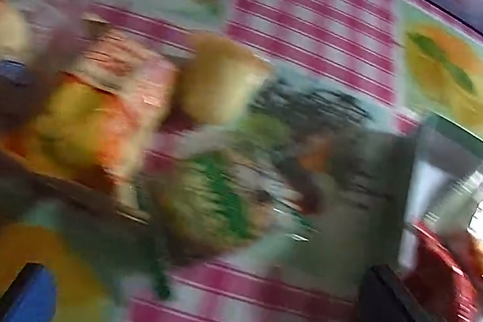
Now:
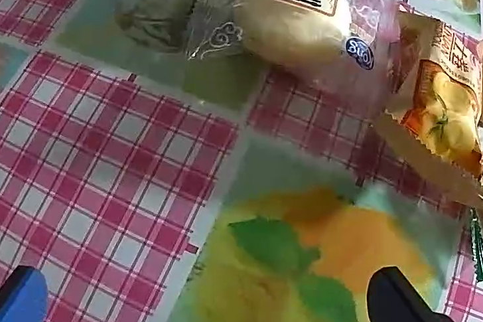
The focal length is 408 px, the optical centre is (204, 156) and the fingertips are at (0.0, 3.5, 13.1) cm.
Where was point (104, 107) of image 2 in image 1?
out of view
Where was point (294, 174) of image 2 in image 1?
out of view
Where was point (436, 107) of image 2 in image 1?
[43, 124]
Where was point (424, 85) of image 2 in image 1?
[40, 101]
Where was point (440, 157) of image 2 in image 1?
[50, 174]
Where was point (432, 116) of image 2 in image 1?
[37, 134]
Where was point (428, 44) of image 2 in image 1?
[76, 54]
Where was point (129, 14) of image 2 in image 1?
out of view
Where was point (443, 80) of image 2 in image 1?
[69, 92]
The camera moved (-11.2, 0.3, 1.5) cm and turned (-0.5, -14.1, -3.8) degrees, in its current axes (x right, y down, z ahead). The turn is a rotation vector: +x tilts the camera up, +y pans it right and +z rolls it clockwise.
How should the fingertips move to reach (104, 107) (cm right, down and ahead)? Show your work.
In image 1: out of view, so can't triangulate
Estimated depth ~ 19.8 cm
Right of the camera = (x - centre x) * depth / focal length = (104 - 204) * 19.8 / 408 = -4.9 cm
Down from the camera = (y - centre y) * depth / focal length = (107 - 156) * 19.8 / 408 = -2.4 cm
Offset = (right, down, depth) - fingertips = (-4.9, -2.4, 19.8) - (0.0, 3.5, 13.1) = (-4.9, -5.9, 6.7) cm
Between the fingers? no
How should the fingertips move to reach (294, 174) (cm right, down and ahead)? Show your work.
In image 1: out of view, so can't triangulate
Estimated depth ~ 18.4 cm
Right of the camera = (x - centre x) * depth / focal length = (294 - 204) * 18.4 / 408 = 4.1 cm
Down from the camera = (y - centre y) * depth / focal length = (174 - 156) * 18.4 / 408 = 0.8 cm
Offset = (right, down, depth) - fingertips = (4.1, 0.8, 18.4) - (0.0, 3.5, 13.1) = (4.1, -2.7, 5.3) cm
Between the fingers? no
